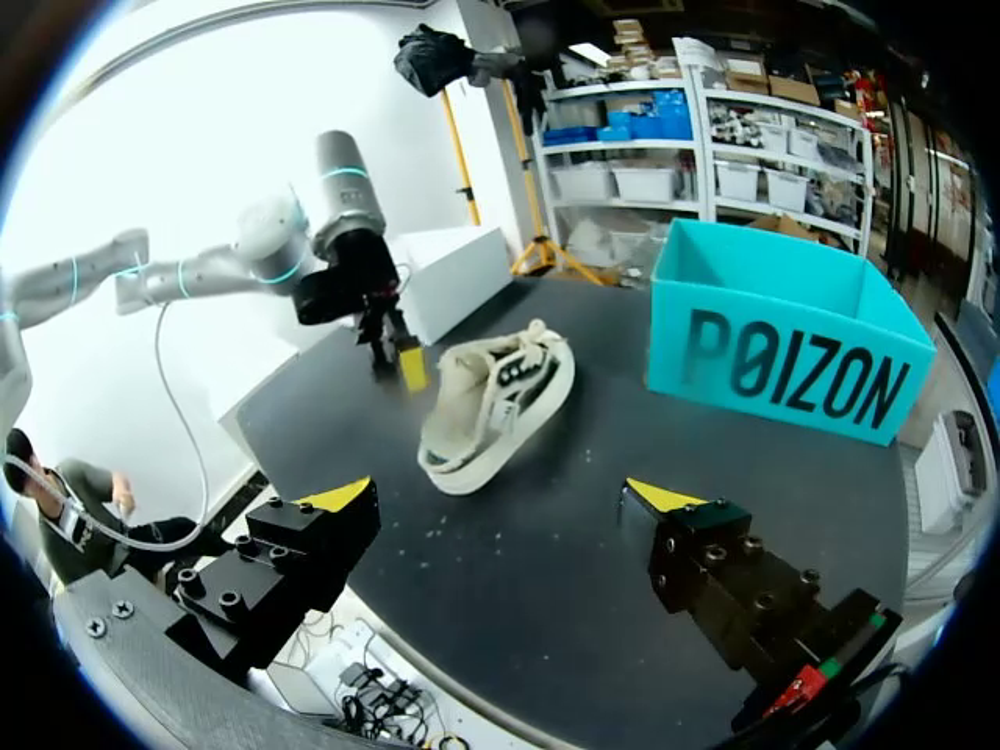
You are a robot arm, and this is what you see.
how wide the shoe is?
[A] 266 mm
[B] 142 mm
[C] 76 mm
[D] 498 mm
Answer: B
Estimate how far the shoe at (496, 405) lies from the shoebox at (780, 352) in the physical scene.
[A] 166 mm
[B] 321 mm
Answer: B
